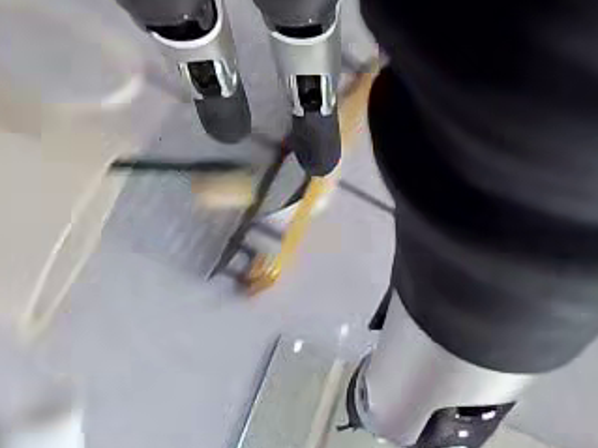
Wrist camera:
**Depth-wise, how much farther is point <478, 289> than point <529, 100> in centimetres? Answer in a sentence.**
Point <478, 289> is farther from the camera than point <529, 100> by 2.8 centimetres.

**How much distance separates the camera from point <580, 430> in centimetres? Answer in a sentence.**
From the lens, point <580, 430> is about 66.7 centimetres away.

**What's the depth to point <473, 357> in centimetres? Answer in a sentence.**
From the look of it, point <473, 357> is 11.4 centimetres from the camera.

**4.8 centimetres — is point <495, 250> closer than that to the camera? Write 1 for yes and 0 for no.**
0

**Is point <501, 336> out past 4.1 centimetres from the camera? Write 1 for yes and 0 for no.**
1

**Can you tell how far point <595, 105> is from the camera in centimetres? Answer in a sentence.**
Along the camera's viewing axis, point <595, 105> is 5.8 centimetres out.

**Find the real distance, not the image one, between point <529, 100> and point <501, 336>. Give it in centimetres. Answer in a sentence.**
Point <501, 336> lies at a distance from point <529, 100> of about 5.5 centimetres.

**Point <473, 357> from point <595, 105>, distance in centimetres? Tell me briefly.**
Straight-line distance, point <473, 357> to point <595, 105>: 6.9 centimetres.

